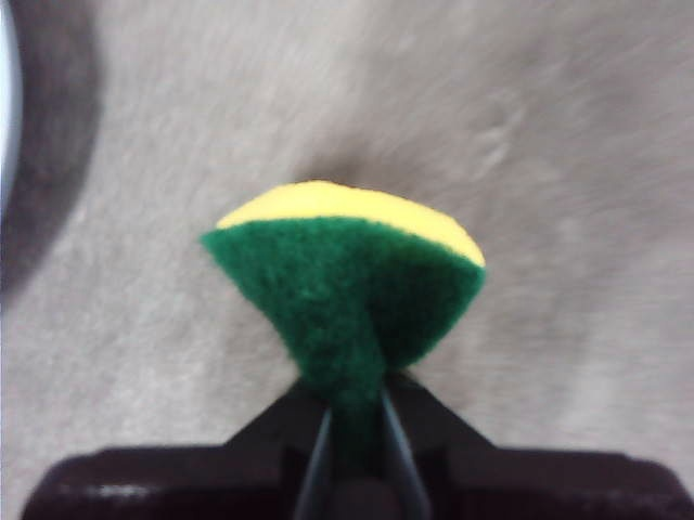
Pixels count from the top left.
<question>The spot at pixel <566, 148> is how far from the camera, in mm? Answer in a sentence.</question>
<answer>From the lens, the spot at pixel <566, 148> is about 152 mm away.</answer>
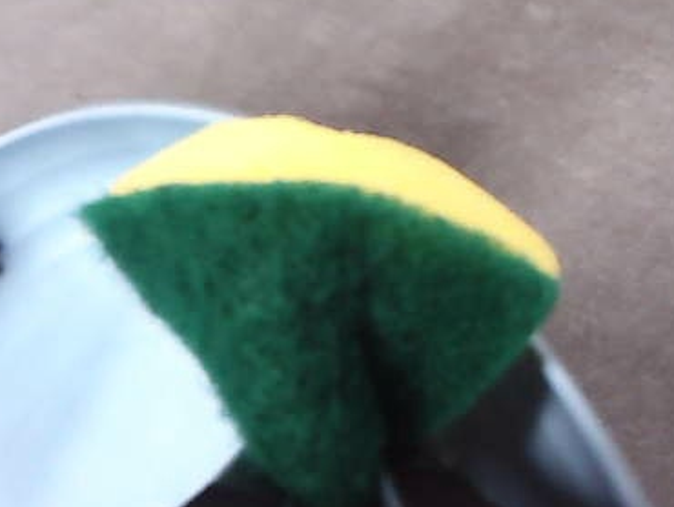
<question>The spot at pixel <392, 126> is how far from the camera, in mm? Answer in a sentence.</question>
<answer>From the lens, the spot at pixel <392, 126> is about 389 mm away.</answer>
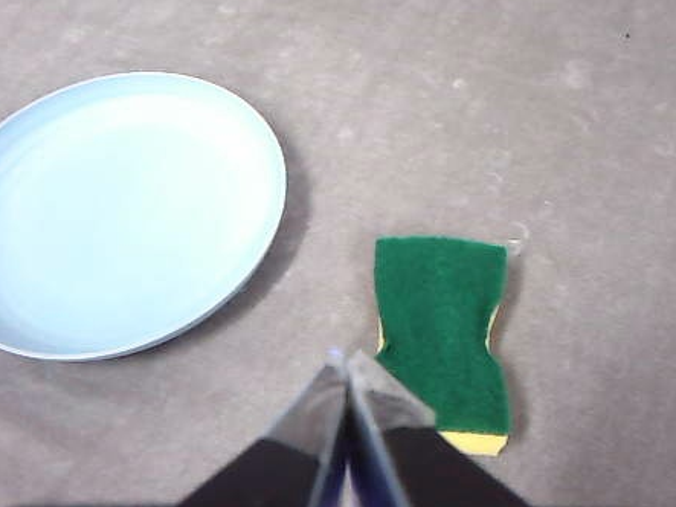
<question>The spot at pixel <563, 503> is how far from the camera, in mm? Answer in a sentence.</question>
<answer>From the lens, the spot at pixel <563, 503> is about 310 mm away.</answer>
